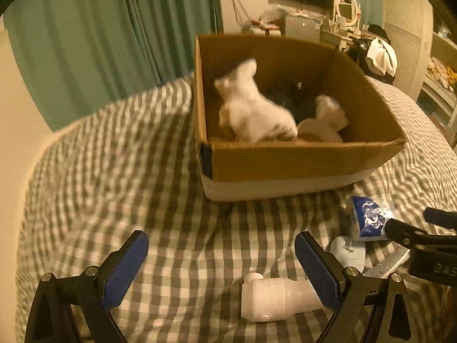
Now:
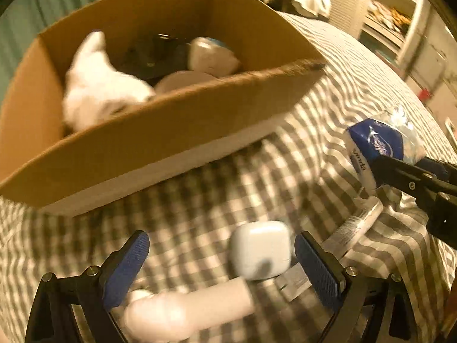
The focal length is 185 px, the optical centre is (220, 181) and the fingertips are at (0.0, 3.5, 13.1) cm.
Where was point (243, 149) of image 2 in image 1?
[343, 187]
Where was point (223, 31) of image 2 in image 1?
[337, 94]
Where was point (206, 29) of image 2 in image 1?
[322, 86]
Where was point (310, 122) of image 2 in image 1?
[384, 177]
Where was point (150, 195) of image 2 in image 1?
[278, 204]
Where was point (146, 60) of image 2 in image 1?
[287, 100]
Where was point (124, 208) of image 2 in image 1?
[256, 208]
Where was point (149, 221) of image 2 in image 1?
[275, 222]
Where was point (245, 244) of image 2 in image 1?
[340, 250]
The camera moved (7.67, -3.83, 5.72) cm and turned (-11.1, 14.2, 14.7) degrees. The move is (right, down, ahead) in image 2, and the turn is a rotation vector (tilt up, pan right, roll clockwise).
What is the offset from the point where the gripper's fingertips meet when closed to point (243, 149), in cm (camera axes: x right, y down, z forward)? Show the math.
In image 1: (343, 187)
Lens distortion: too large to triangulate
Depth by eye: about 17.6 cm
Right of the camera = (x - centre x) * depth / focal length = (243 - 220) * 17.6 / 185 = 2.2 cm
Down from the camera = (y - centre y) * depth / focal length = (149 - 181) * 17.6 / 185 = -3.0 cm
Offset = (right, down, depth) - fingertips = (2.2, -3.0, 17.6) - (0.0, 3.5, 13.1) = (2.2, -6.5, 4.5) cm
Between the fingers? no
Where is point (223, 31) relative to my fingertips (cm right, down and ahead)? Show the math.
In image 1: (337, 94)
Lens distortion: too large to triangulate
Depth by eye: about 16.0 cm
Right of the camera: about 0.3 cm
Down from the camera: about -17.1 cm
Offset = (right, down, depth) - fingertips = (0.3, -17.1, 16.0) - (0.0, 3.5, 13.1) = (0.3, -20.6, 2.9) cm
Between the fingers? no
